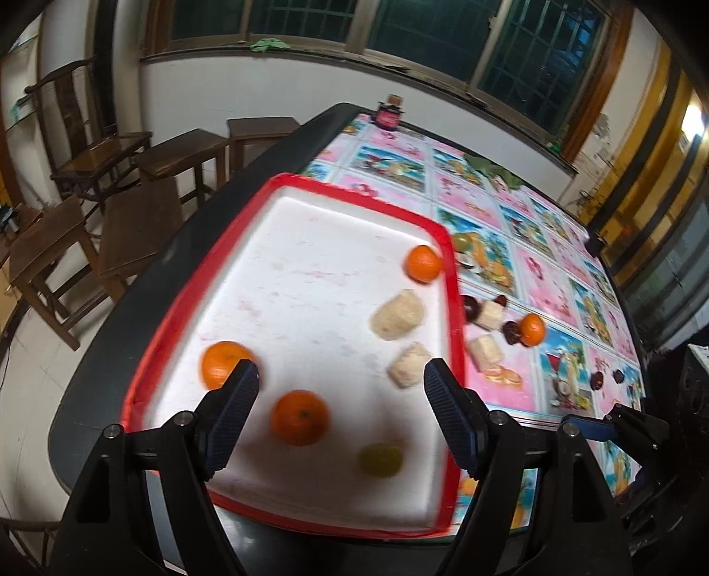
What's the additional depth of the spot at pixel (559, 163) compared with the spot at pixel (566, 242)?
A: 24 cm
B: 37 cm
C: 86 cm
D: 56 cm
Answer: D
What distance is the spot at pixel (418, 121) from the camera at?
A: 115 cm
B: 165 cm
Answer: A
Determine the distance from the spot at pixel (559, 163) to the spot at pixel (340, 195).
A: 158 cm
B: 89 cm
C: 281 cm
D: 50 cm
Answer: A
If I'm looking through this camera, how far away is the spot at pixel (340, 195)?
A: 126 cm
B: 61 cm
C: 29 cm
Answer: C
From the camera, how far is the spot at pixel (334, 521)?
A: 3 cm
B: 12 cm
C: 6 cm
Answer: B
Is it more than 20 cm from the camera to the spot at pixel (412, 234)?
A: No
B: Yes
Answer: B
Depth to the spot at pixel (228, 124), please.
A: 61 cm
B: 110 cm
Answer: B
